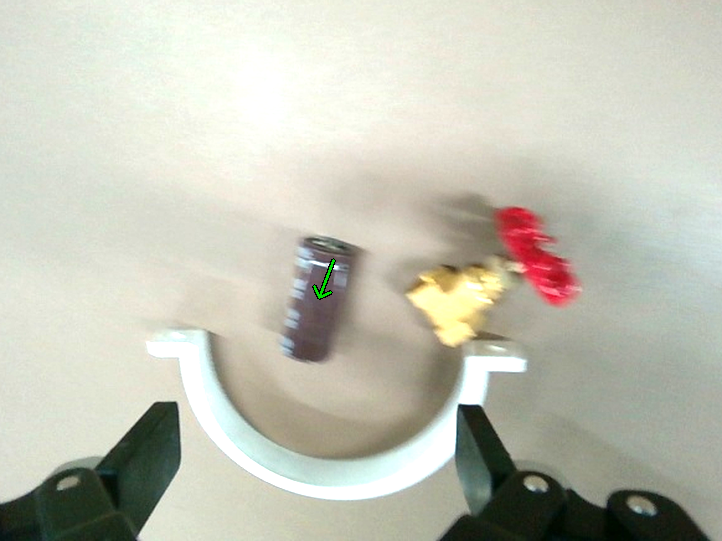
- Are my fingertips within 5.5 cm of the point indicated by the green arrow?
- no
